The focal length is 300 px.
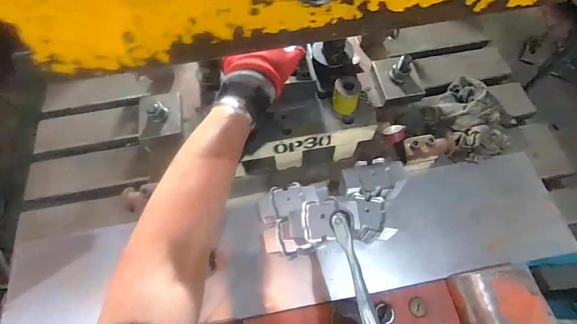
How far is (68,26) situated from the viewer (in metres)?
0.128

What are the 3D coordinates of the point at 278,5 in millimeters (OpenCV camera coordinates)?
(-4, -71, 136)

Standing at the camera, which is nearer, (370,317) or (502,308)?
(370,317)

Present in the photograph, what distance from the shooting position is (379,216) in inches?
18.95

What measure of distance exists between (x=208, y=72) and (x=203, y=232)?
0.305 m

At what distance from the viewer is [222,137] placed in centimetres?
32.5

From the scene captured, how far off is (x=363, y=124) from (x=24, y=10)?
43.8 cm

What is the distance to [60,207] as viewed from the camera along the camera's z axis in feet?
1.854

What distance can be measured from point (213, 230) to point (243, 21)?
0.747 ft

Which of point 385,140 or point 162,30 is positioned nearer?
point 162,30

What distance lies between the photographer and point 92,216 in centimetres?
58.7

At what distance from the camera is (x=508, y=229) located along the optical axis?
0.574 metres

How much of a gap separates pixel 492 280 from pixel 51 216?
779mm

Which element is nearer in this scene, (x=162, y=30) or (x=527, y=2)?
(x=162, y=30)

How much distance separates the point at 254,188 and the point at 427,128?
379 mm

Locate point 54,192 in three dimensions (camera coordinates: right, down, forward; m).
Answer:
(-0.466, 0.060, 0.600)

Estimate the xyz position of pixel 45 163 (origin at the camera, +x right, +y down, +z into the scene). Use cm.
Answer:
(-49.6, 0.2, 61.7)

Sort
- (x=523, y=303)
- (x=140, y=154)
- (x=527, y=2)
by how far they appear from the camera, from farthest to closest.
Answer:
(x=140, y=154) → (x=523, y=303) → (x=527, y=2)

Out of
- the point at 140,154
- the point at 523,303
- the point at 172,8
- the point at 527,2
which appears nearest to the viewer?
the point at 172,8

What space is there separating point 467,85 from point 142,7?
68.3 cm

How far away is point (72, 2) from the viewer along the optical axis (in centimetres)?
11.8

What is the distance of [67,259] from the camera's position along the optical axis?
562mm

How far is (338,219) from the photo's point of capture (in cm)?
38.5
